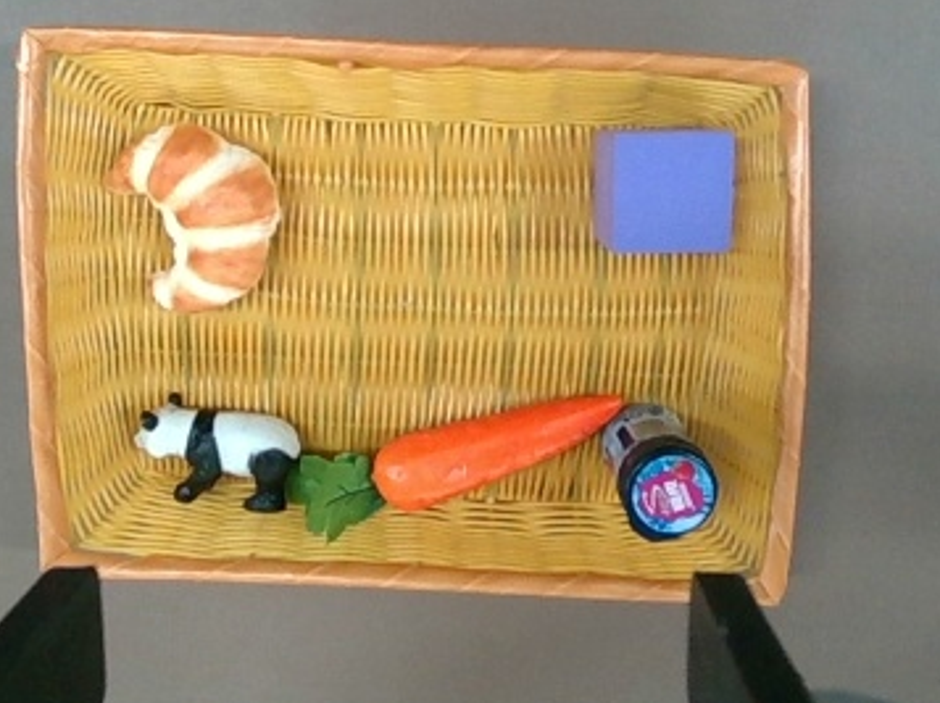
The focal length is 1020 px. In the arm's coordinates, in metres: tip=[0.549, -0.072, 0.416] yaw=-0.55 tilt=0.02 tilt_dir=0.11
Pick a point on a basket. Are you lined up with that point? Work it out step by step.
Basket: pixel (441, 288)
Going straight down, the gripper lands at: (433, 300)
Gap right in the image ≈ 0.004 m
Gap up in the image ≈ 0.006 m
Image right, in the arm's axes = (cos(yaw), sin(yaw)) = (cos(-0.55), sin(-0.55)) = (0.853, -0.523)
Image up, in the arm's axes = (-sin(yaw), cos(yaw)) = (0.523, 0.853)
Move = gap right × image right + gap up × image up = 0.004 × (0.853, -0.523) + 0.006 × (0.523, 0.853) = (0.007, 0.003) m
New position = tip + move = (0.549, -0.072) + (0.007, 0.003) = (0.556, -0.069) m
Length of the move = √(0.007² + 0.003²) = 0.008 m
Lined up (within 0.02 m)? 0.008 < 0.02, so yes
